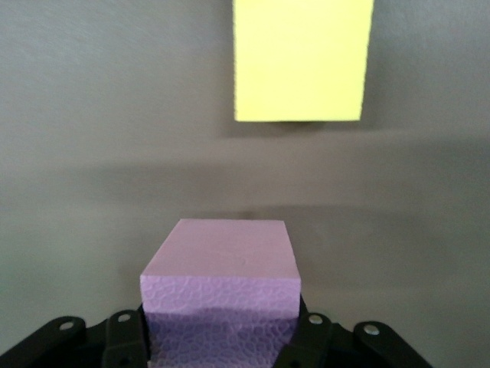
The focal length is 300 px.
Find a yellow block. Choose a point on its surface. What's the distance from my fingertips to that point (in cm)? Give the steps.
Where the fingertips would meet: pixel (228, 299), depth ≈ 16.4 cm
Yellow block: pixel (303, 58), depth ≈ 14.0 cm
Ahead = object depth - fingertip depth = 14.0 - 16.4 = -2.4 cm
Right of the fingertips ≈ 3.7 cm
Down from the fingertips ≈ -12.3 cm
Straight-line distance = √(ahead² + right² + down²) = √((-2.4)² + 3.7² + (-12.3)²) = 13.1 cm
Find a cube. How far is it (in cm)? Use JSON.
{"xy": [221, 287], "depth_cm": 10.8}
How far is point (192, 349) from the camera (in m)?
0.115
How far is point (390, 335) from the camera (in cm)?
10.3
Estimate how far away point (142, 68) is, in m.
0.204
